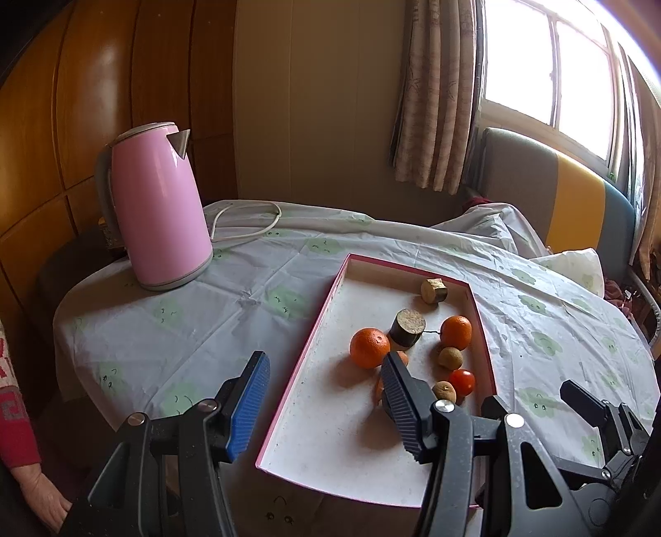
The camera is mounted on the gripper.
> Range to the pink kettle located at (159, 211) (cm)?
The camera is separated from the pink kettle located at (159, 211) by 27.2 centimetres.
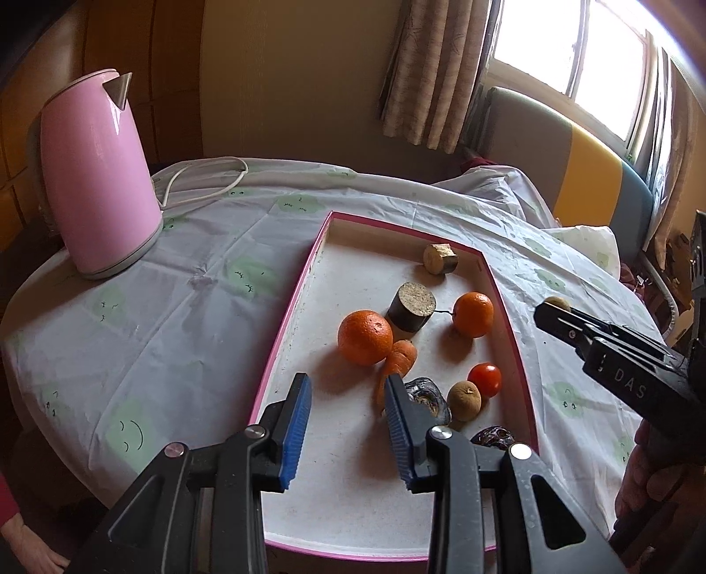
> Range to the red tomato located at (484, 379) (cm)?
The camera is separated from the red tomato located at (484, 379) by 17.7 centimetres.
